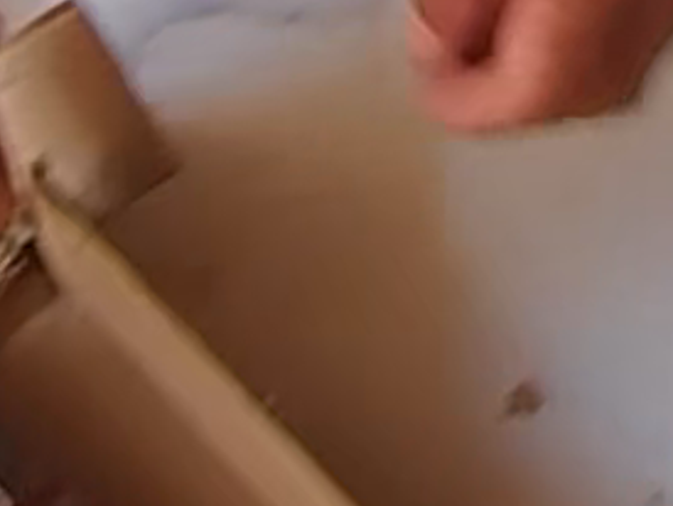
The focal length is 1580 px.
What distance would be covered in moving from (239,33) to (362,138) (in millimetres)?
51

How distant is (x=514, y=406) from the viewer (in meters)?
0.45

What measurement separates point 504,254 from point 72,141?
128 mm

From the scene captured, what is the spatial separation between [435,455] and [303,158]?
9.8cm

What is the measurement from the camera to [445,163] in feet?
1.54

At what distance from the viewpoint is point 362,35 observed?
1.590ft

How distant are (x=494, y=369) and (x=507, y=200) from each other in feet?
0.17

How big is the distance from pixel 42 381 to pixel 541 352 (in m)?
0.14

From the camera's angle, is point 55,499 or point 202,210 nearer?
point 55,499

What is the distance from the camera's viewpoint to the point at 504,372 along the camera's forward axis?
1.472 ft

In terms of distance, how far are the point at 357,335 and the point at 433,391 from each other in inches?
1.08

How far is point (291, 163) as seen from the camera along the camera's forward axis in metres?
0.47

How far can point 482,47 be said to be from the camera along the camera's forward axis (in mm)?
385

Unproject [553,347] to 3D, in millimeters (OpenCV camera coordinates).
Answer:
(63, 27, 451)

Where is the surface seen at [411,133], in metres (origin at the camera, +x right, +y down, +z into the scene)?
(0.023, -0.036, 0.474)

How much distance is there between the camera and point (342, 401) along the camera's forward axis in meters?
0.45

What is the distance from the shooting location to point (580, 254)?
0.46 meters

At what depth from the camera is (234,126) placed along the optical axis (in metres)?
0.47

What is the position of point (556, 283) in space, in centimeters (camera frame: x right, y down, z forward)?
(6.4, 0.9, 45.8)
